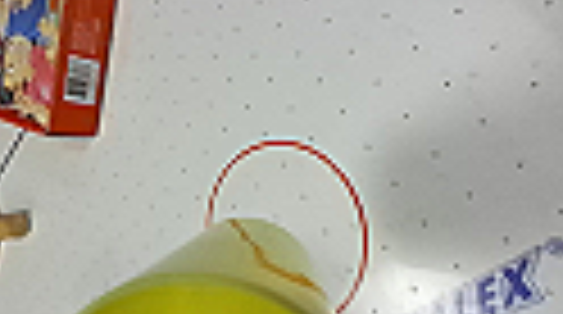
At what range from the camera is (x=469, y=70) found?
0.204 metres

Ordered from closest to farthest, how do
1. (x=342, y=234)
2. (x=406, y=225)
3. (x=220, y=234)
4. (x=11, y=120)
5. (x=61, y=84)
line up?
(x=220, y=234) → (x=406, y=225) → (x=342, y=234) → (x=61, y=84) → (x=11, y=120)

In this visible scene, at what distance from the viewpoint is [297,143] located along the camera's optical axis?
26.0 centimetres

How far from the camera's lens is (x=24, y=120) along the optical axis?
14.93 inches

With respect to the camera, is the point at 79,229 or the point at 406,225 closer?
the point at 406,225

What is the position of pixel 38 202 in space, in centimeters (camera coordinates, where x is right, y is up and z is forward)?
(-28.0, -5.3, 46.0)

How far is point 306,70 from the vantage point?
10.15 inches

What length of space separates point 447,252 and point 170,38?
0.259m

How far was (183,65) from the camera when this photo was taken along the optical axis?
324 millimetres

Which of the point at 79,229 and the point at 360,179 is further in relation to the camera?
the point at 79,229

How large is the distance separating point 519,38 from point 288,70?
0.127 meters

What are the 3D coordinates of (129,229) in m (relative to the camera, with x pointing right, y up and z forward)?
(-0.135, -0.065, 0.358)

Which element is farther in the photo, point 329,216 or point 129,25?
point 129,25

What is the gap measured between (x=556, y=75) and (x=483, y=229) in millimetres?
75

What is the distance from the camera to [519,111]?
19.1 centimetres

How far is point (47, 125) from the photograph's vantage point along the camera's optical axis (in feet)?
1.162

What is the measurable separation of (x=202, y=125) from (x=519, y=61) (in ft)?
0.677

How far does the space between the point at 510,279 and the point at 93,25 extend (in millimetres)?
371

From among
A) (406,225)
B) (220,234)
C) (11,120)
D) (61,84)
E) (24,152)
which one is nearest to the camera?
(220,234)

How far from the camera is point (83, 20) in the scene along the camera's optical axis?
14.14 inches

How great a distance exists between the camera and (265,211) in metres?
0.272

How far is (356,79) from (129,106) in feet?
0.718

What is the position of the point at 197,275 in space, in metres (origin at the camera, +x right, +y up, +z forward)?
(-0.021, -0.029, 0.100)
